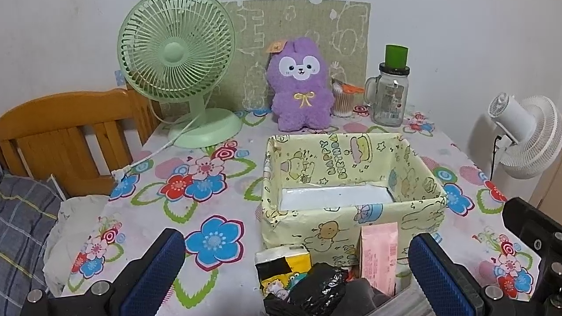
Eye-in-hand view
**Which of the pink packet seen at (379,240) or the purple plush toy has the larger y coordinate if y increases downward in the image?**
The pink packet.

**Considering only the pink packet seen at (379,240) and the purple plush toy, is the pink packet seen at (379,240) in the background or the foreground?**
The foreground.

**If depth keying removed only the more distant of the purple plush toy and the pink packet seen at (379,240), would the pink packet seen at (379,240) disappear from the picture?**
No.

**Sharing only one half of the picture, left or right, which half would mostly leave out the pink packet seen at (379,240)?**
Left.

